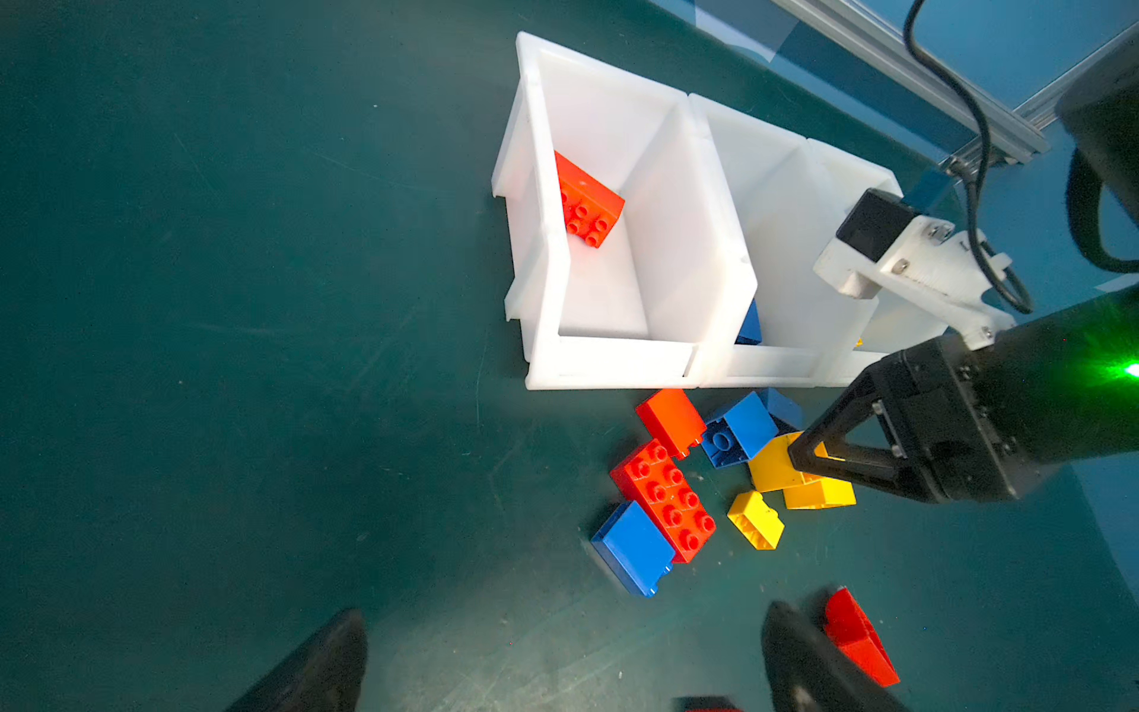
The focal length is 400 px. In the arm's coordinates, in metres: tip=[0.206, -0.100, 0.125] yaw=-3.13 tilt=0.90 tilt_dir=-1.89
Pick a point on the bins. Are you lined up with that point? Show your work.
Bins: pixel (610, 364)
Where the gripper would land if lowered straight down: (467, 582)
Error right in the image: about 0.065 m
Error up in the image: about 0.103 m
Image right, in the arm's axes = (cos(yaw), sin(yaw)) = (cos(-3.13), sin(-3.13)) = (-1.000, -0.012)
Image up, in the arm's axes = (-sin(yaw), cos(yaw)) = (0.012, -1.000)
Move = error right * image right + error up * image up = 0.065 * (-1.000, -0.012) + 0.103 * (0.012, -1.000) = (-0.064, -0.104) m
Target = tip + move = (0.206, -0.100) + (-0.064, -0.104) = (0.142, -0.204) m
Distance to move = sqrt((-0.064)^2 + (-0.104)^2) = 0.122 m
Lined up (within 0.02 m)? 0.122 >= 0.02, so no
